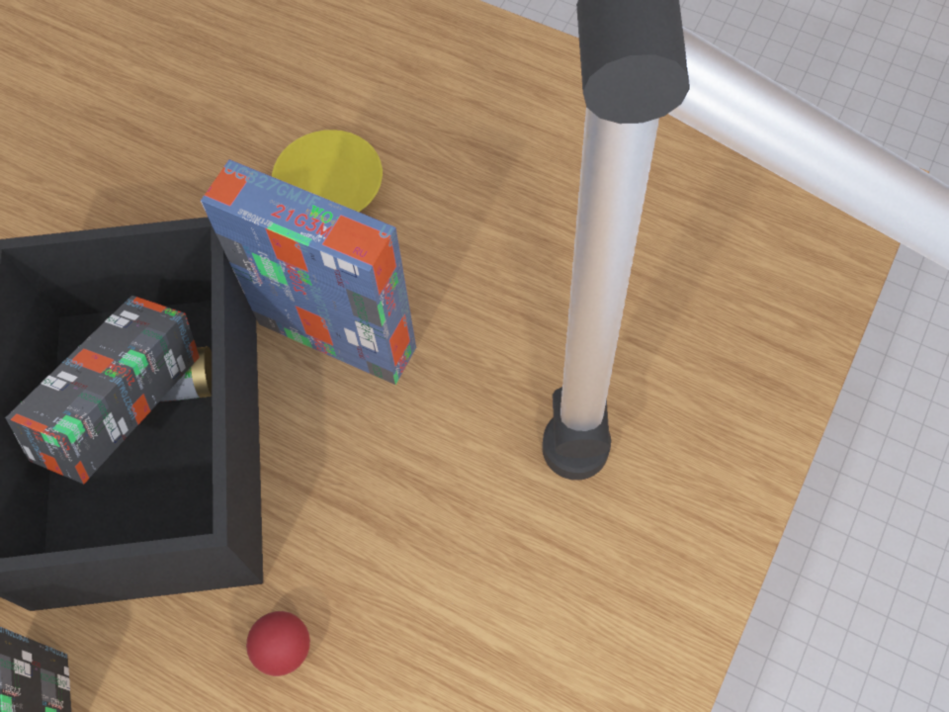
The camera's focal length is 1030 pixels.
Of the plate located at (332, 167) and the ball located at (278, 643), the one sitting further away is the plate.
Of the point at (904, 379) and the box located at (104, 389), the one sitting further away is the point at (904, 379).
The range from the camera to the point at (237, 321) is 117cm.
